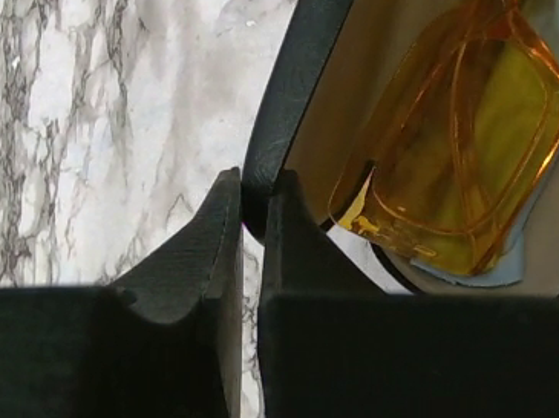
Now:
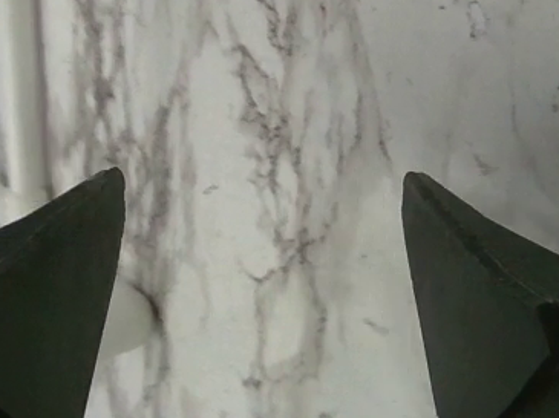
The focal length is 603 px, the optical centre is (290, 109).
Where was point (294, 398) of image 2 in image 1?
out of view
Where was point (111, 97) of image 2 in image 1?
[25, 255]
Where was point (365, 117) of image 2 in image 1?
hidden
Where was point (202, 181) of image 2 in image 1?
hidden
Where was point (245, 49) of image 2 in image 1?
hidden
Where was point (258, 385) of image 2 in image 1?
out of view
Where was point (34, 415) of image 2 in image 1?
on the gripper
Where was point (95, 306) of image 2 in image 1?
on the gripper
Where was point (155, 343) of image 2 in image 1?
out of view
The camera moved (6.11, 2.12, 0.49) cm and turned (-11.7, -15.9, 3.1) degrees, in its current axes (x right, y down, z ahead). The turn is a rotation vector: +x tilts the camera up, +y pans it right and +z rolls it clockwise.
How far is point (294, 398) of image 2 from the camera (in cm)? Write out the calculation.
In image 1: out of view, so can't triangulate
Depth ≈ 23.3 cm
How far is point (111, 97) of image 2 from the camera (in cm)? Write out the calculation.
In image 1: (25, 255)
Lens distortion: small
Corrected for the turn = (25, 255) rotated by (11.7, 15.9, -3.1) degrees = (216, 131)
Shift in x = 216 - 111 = 105 px
Pixels from centre = 216 - 290 = -74 px
Depth = (focal length * move right - pixels from centre * move ahead) / shift = (603 * 6.11 - (-74) * 0.49) / 105 = (3684.33 - (-36.26)) / 105 = 3720.59 / 105 = 35.4 cm
